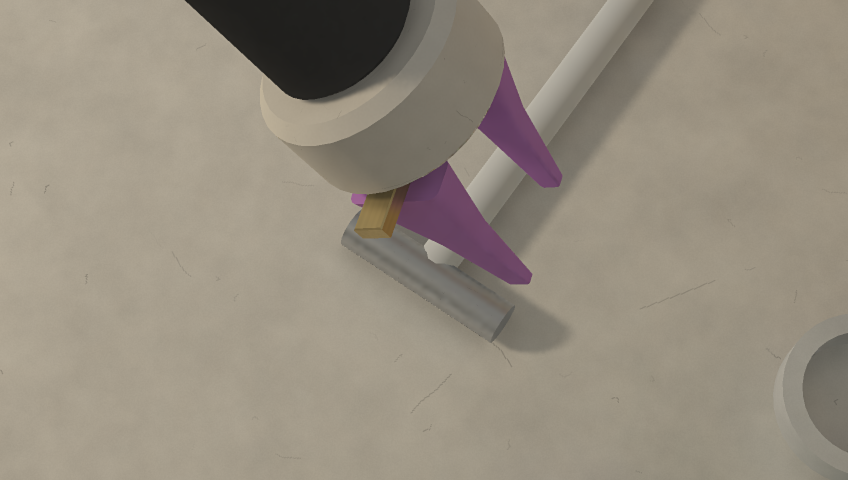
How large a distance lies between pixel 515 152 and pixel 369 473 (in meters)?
0.372

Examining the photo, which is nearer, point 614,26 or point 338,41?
point 338,41

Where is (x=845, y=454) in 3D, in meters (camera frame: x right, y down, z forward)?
(0.241, 0.122, 0.824)

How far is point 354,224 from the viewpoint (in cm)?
87.2

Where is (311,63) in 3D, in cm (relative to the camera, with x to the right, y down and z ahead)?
(-3.3, -5.1, 41.8)

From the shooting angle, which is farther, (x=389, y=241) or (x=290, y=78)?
(x=389, y=241)

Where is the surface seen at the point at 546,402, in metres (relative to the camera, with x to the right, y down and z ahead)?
(0.073, 0.097, 0.859)

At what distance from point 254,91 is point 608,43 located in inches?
9.05

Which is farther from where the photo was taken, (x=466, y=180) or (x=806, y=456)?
(x=466, y=180)

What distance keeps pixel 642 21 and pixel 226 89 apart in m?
0.277

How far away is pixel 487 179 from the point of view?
2.902ft

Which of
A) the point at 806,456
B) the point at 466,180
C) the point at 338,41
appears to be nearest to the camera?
the point at 338,41

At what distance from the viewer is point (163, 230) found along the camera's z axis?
35.38 inches

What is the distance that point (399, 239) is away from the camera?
87.0 centimetres

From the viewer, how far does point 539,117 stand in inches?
35.45

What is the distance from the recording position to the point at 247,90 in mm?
935

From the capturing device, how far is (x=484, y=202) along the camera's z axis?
88.0cm

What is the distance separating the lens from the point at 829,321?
85.3cm

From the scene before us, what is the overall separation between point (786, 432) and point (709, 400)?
1.89 inches

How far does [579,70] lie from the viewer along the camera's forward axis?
913 millimetres

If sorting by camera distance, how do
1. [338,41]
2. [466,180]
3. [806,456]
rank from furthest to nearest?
[466,180] → [806,456] → [338,41]

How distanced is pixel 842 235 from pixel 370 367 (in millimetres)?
305

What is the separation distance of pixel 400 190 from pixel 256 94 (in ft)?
1.625
